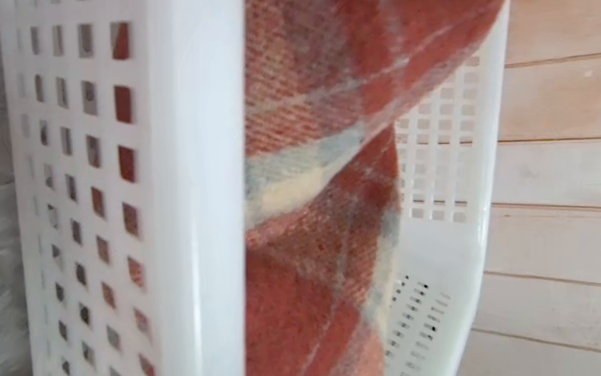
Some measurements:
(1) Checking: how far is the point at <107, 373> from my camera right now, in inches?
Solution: approximately 5 in
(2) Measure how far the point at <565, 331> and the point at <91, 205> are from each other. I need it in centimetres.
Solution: approximately 59 cm
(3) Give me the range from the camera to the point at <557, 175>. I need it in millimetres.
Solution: approximately 540 mm
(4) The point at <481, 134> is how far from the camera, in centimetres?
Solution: approximately 32 cm
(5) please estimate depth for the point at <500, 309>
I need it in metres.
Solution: approximately 0.62 m
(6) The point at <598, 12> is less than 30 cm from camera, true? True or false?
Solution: false
